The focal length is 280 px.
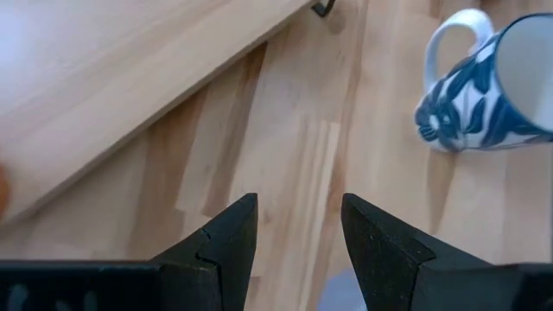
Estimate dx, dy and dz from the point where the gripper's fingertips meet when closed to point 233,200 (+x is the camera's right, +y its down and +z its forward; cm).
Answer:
(-5.0, 1.9, 14.1)

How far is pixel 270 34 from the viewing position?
24.3 centimetres

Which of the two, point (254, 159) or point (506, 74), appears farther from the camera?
point (254, 159)

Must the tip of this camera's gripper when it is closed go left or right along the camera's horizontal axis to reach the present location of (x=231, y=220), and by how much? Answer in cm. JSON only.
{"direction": "left", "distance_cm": 2.3}

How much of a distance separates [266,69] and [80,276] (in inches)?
10.33

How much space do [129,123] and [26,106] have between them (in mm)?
74

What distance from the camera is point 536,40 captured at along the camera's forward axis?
19.0cm

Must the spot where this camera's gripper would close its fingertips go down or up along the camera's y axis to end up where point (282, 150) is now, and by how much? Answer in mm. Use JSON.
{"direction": "up", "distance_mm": 26}

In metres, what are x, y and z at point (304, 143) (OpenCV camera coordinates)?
(0.025, -0.013, 0.266)

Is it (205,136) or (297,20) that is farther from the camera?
(297,20)

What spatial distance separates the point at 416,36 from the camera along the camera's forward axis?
29.8 centimetres

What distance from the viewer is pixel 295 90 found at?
0.901 feet

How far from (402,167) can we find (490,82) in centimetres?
11.0

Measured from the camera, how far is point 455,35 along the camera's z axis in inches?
11.91

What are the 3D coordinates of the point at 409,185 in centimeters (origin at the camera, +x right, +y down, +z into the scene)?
(12.7, 2.6, 26.8)

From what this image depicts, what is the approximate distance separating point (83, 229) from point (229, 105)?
6.47 inches

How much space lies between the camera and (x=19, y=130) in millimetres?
201

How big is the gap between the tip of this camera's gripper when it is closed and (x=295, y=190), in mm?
148

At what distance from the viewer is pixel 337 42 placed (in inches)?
11.36

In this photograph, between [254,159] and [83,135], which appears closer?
[83,135]

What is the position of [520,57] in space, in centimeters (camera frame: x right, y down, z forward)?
(16.6, -6.9, 19.0)

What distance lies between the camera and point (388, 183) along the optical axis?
0.873 feet

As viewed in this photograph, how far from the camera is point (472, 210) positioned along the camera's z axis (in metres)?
0.269

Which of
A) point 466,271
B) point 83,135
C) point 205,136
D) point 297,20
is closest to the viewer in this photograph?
point 466,271

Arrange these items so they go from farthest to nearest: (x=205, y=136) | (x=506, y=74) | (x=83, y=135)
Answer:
(x=205, y=136)
(x=83, y=135)
(x=506, y=74)

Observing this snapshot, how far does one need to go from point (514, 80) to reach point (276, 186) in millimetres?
189

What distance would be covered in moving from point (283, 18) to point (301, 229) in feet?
0.605
